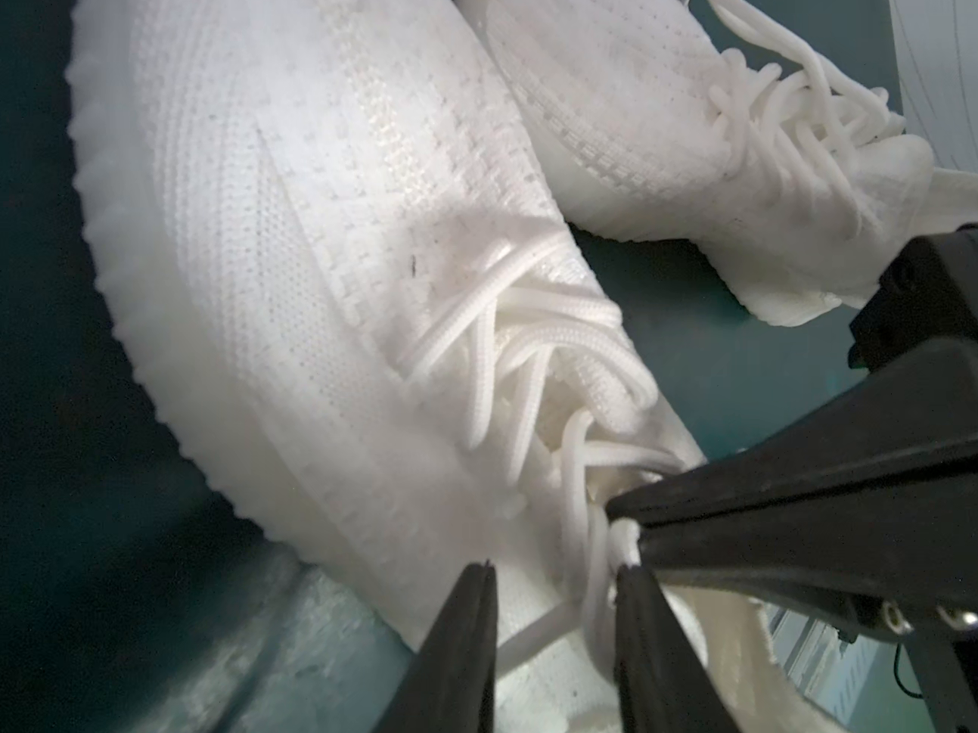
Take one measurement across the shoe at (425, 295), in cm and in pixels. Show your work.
Physical span ≈ 8.5 cm
Edges: (172, 429), (564, 223)
Span in the image = sqrt((564 - 172)^2 + (429 - 223)^2) = 443 px
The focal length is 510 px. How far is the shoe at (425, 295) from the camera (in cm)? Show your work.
Distance from the camera = focal length * physical span / span in the image = 510 * 8.5 / 443 = 9.8 cm
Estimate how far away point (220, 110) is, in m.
0.086
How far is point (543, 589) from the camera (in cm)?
10.3
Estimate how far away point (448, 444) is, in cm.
10.0
